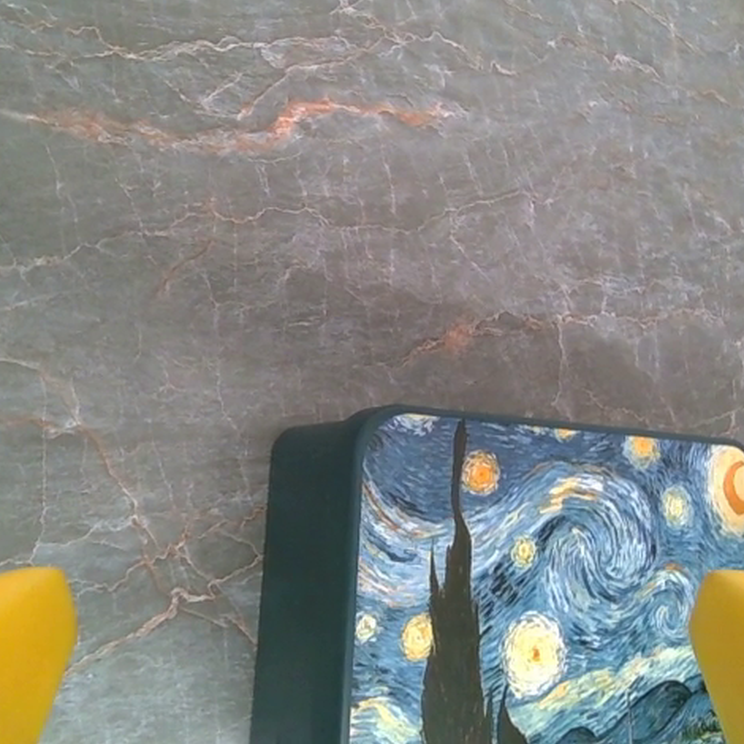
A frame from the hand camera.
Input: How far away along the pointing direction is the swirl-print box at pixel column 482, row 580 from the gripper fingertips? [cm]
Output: ~6.1 cm
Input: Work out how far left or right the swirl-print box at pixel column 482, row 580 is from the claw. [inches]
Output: 1.1 in to the right
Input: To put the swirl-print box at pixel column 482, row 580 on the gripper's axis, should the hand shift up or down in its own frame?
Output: down
